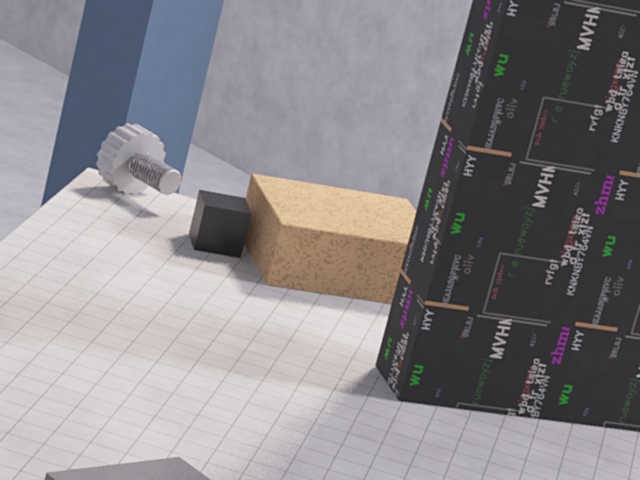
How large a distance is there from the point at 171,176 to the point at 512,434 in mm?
363

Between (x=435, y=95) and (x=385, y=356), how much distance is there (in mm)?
3043

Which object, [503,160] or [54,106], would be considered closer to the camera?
[503,160]

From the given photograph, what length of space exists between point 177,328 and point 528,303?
0.221 m

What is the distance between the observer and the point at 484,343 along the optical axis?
1.560 metres

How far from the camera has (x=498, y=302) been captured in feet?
5.091

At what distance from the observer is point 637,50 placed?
151.4 cm

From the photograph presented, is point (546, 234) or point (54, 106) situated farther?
point (54, 106)

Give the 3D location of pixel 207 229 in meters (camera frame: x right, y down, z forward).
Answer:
(-0.077, -0.007, 1.735)

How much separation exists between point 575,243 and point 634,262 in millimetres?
43

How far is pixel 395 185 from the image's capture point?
184.74 inches

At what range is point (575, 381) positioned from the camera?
5.203 ft

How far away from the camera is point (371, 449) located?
147.6 cm

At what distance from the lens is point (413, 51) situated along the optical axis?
464.3 centimetres

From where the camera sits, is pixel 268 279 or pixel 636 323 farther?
pixel 268 279

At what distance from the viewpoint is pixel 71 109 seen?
114.00 inches

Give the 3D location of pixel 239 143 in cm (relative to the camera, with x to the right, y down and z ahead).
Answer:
(-15.9, -19.0, 497.5)
